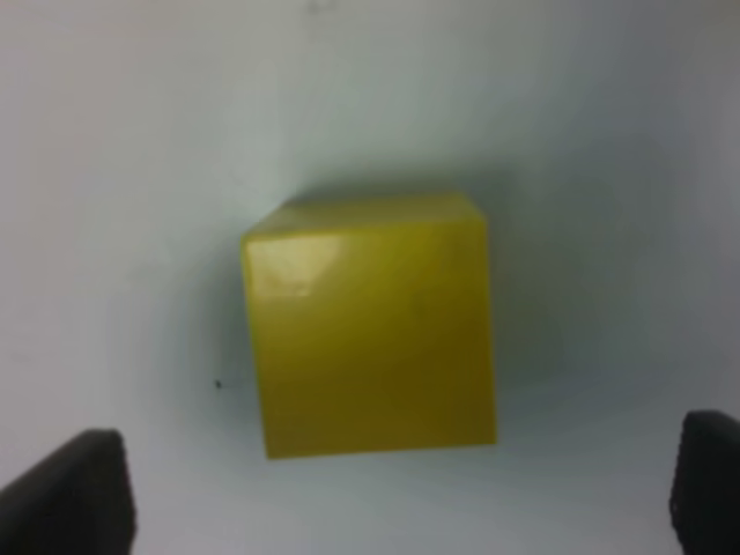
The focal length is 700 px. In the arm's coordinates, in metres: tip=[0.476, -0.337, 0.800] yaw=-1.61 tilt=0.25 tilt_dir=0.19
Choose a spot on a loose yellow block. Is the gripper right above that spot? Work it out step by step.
Loose yellow block: pixel (370, 327)
Spot straight below the gripper: (387, 452)
Error right in the picture ≈ -0.004 m
Error up in the picture ≈ 0.022 m
Picture right, in the arm's axes = (cos(yaw), sin(yaw)) = (cos(-1.61), sin(-1.61)) = (-0.039, -0.999)
Picture up, in the arm's axes = (-sin(yaw), cos(yaw)) = (0.999, -0.039)
Move = error right · picture right + error up · picture up = -0.004 · (-0.039, -0.999) + 0.022 · (0.999, -0.039) = (0.022, 0.003) m
Goal = tip + move = (0.476, -0.337) + (0.022, 0.003) = (0.498, -0.334) m
Distance to move = √(0.022² + 0.003²) = 0.022 m
Lined up (within 0.02 m)? 0.022 ≥ 0.02, so no
